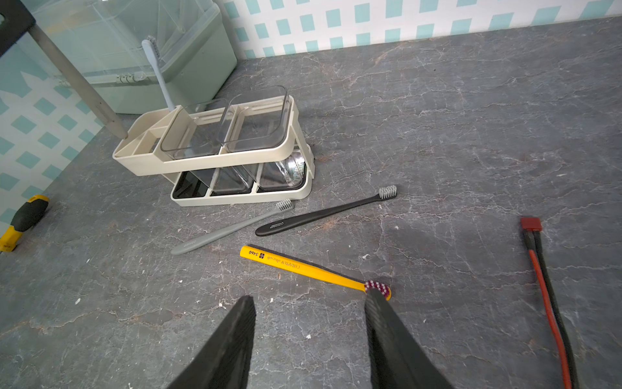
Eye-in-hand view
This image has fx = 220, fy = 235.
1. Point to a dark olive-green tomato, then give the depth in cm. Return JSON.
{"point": null, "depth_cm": null}
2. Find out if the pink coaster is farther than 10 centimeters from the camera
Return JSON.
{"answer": null}
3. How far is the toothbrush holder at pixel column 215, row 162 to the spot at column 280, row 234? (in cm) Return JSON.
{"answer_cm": 11.5}
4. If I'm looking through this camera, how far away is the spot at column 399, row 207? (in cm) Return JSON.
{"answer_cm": 26.1}
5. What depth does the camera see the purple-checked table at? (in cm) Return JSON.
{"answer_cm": null}
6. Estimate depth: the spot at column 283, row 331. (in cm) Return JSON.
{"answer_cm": 22.5}
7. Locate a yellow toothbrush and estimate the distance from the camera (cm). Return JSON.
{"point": [296, 267], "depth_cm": 25.1}
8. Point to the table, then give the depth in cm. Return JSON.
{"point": [437, 134], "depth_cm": 29.9}
